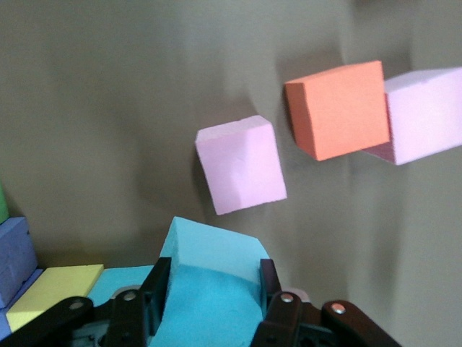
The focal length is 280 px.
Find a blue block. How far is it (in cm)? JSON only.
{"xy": [18, 260], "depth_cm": 26.5}
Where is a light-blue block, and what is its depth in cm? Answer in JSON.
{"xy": [212, 305], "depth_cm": 13.3}
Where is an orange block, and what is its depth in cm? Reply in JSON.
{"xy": [337, 106], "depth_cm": 21.0}
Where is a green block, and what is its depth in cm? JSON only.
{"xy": [3, 210], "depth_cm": 26.9}
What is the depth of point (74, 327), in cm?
10.0
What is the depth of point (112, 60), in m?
0.24
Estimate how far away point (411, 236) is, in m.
0.32
